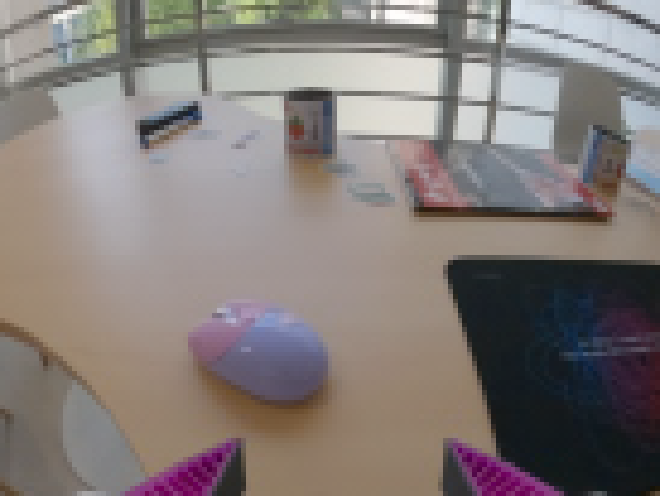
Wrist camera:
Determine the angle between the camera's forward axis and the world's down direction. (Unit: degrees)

55°

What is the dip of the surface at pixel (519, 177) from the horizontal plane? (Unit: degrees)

0°

